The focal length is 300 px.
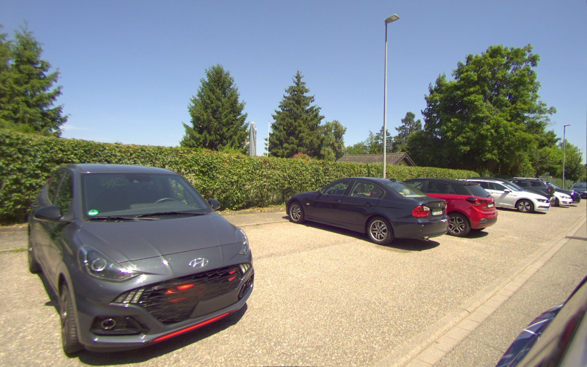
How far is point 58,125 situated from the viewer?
2101 centimetres

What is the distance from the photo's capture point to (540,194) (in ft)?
48.0

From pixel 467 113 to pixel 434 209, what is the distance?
30608 millimetres

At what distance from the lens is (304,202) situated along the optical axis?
845 cm

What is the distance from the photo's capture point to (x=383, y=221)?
6751 mm

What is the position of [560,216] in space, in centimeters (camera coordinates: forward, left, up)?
(1339, -1195, -154)

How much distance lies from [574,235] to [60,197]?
1275 centimetres

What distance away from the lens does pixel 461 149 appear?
102 ft

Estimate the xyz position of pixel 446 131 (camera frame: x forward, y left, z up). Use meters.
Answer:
(32.79, -16.94, 4.99)

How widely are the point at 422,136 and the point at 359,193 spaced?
113 ft

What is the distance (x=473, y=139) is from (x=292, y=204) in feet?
92.8

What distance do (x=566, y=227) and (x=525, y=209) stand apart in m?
4.84

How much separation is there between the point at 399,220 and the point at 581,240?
6.00 metres

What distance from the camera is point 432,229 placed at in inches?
246

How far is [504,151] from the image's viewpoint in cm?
3055

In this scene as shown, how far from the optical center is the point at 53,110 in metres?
20.6

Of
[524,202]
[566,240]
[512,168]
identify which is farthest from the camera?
[512,168]

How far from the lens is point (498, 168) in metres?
33.1

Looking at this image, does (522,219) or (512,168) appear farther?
(512,168)

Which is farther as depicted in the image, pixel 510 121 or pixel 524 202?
pixel 510 121

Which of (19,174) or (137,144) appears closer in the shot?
(19,174)

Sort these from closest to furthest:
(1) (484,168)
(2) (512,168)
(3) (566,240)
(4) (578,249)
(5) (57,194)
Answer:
(5) (57,194)
(4) (578,249)
(3) (566,240)
(1) (484,168)
(2) (512,168)

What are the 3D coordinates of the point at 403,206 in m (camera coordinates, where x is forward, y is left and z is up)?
(6.34, -2.38, -0.53)
